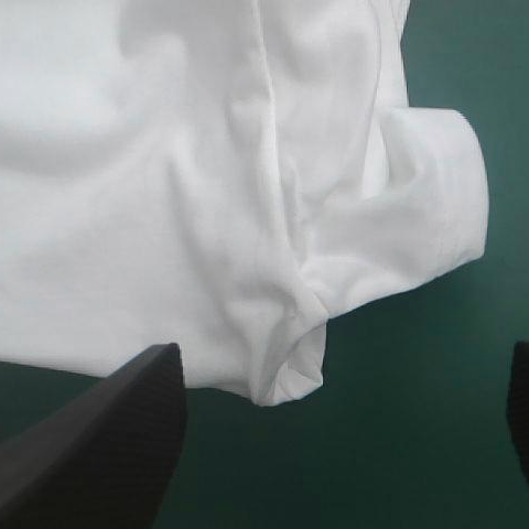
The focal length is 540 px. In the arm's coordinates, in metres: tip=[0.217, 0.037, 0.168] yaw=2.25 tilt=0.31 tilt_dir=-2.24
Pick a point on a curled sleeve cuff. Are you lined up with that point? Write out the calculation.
Curled sleeve cuff: pixel (432, 186)
Going straight down, the gripper lands at: (355, 305)
Error right in the image ≈ 0.025 m
Error up in the image ≈ 0.047 m
Image right, in the arm's axes = (cos(yaw), sin(yaw)) = (cos(2.25), sin(2.25)) = (-0.628, 0.778)
Image up, in the arm's axes = (-sin(yaw), cos(yaw)) = (-0.778, -0.628)
Move = error right · image right + error up · image up = 0.025 · (-0.628, 0.778) + 0.047 · (-0.778, -0.628) = (-0.052, -0.010) m
New position = tip + move = (0.217, 0.037) + (-0.052, -0.010) = (0.165, 0.027) m
Length of the move = √((-0.052)² + (-0.010)²) = 0.053 m
Lined up (within 0.02 m)? 0.053 ≥ 0.02, so no
